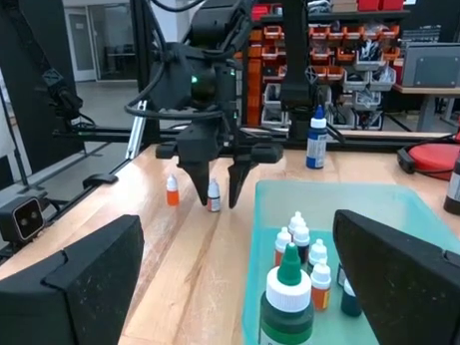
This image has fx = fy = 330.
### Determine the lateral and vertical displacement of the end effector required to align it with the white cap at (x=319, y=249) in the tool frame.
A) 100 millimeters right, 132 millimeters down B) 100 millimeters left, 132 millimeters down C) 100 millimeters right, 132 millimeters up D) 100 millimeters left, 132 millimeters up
A) 100 millimeters right, 132 millimeters down

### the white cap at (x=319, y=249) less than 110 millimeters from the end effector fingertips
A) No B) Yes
A) No

